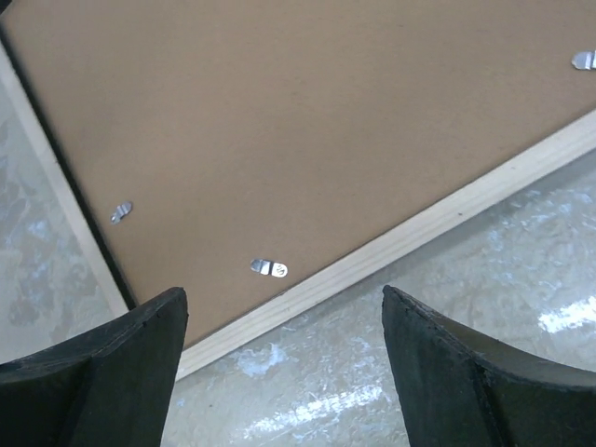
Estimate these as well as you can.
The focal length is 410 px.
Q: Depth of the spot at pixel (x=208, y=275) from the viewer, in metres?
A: 0.261 metres.
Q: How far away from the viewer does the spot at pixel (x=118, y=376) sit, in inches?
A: 3.4 inches.
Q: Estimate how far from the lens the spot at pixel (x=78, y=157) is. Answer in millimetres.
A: 298 millimetres.
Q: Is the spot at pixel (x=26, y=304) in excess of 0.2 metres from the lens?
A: Yes.
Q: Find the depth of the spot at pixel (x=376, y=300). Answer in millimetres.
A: 236 millimetres.
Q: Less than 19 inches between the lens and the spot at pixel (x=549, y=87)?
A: Yes.
